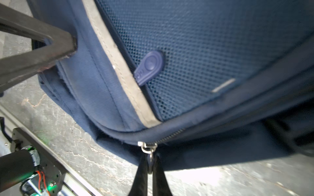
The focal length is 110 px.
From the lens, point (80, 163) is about 225 mm away.
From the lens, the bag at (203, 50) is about 57 mm away.
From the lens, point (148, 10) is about 69 mm away.
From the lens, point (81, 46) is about 97 mm away.
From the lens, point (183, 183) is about 158 mm away.
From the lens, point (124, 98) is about 78 mm away.
